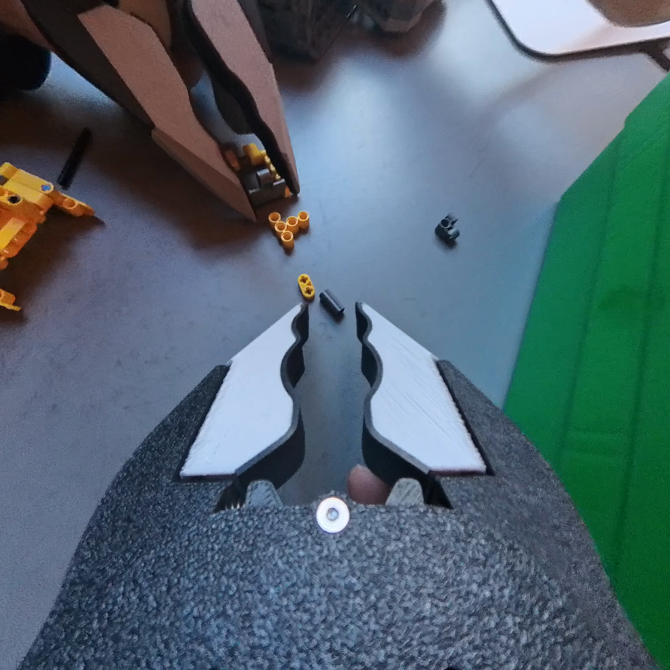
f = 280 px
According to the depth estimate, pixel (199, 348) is 0.159 metres from the camera.
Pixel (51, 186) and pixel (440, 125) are 0.261 metres apart.
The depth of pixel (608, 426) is 0.084 metres.
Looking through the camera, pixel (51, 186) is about 0.160 metres away.
